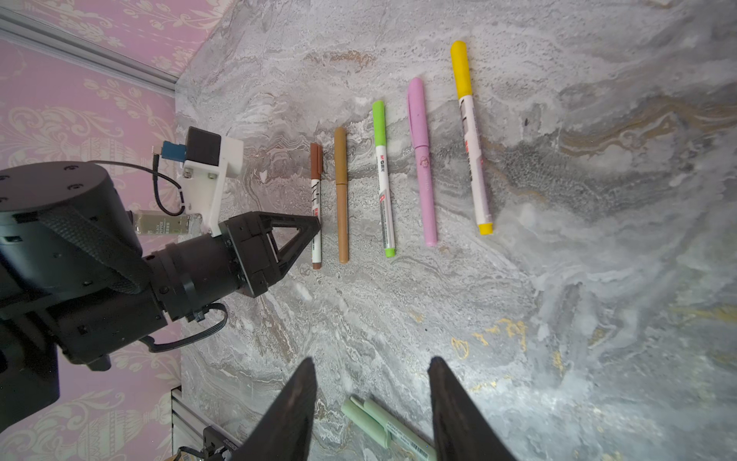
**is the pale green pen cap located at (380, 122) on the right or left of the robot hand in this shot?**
Right

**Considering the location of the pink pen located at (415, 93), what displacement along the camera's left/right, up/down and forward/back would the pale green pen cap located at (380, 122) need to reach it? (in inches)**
1.2 inches to the right, then 0.5 inches up, then 1.0 inches back

